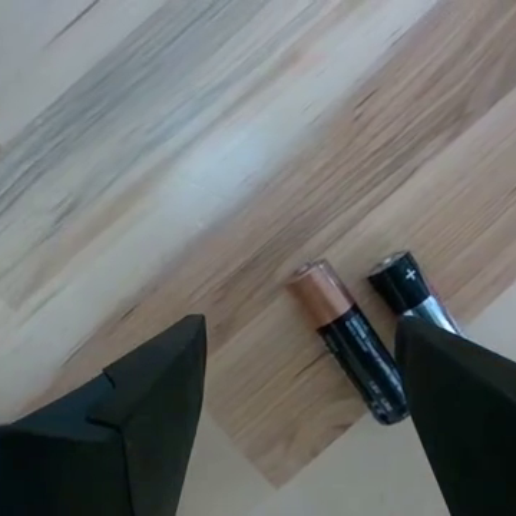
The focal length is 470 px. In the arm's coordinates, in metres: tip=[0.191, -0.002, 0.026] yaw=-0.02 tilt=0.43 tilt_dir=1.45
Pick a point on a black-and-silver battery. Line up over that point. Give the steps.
Black-and-silver battery: pixel (399, 281)
Spot straight below the gripper: (289, 334)
Error right in the picture ≈ 0.031 m
Error up in the picture ≈ 0.015 m
Picture right, in the arm's axes = (cos(yaw), sin(yaw)) = (cos(-0.02), sin(-0.02)) = (1.000, -0.020)
Picture up, in the arm's axes = (-sin(yaw), cos(yaw)) = (0.020, 1.000)
Move = error right × picture right + error up × picture up = 0.031 × (1.000, -0.020) + 0.015 × (0.020, 1.000) = (0.031, 0.014) m
Target = tip + move = (0.191, -0.002) + (0.031, 0.014) = (0.222, 0.012) m
Distance to move = √(0.031² + 0.014²) = 0.034 m
Lined up before moving (within 0.02 m)? 0.034 ≥ 0.02, so no
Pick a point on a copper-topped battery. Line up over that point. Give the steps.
Copper-topped battery: pixel (316, 285)
Spot straight below the gripper: (289, 334)
Error right in the picture ≈ 0.008 m
Error up in the picture ≈ 0.014 m
Picture right, in the arm's axes = (cos(yaw), sin(yaw)) = (cos(-0.02), sin(-0.02)) = (1.000, -0.020)
Picture up, in the arm's axes = (-sin(yaw), cos(yaw)) = (0.020, 1.000)
Move = error right × picture right + error up × picture up = 0.008 × (1.000, -0.020) + 0.014 × (0.020, 1.000) = (0.008, 0.014) m
Target = tip + move = (0.191, -0.002) + (0.008, 0.014) = (0.199, 0.012) m
Distance to move = √(0.008² + 0.014²) = 0.016 m
Lined up before moving (within 0.02 m)? 0.016 < 0.02, so yes
